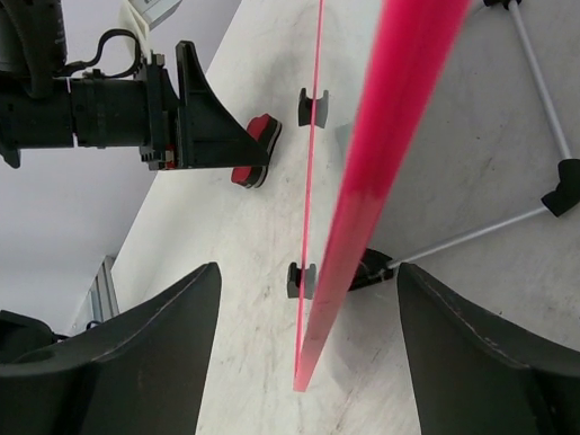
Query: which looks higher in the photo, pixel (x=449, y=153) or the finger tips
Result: Pixel (x=449, y=153)
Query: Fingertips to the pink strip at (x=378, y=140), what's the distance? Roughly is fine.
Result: About 4 inches
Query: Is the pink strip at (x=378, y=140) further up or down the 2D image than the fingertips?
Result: Up
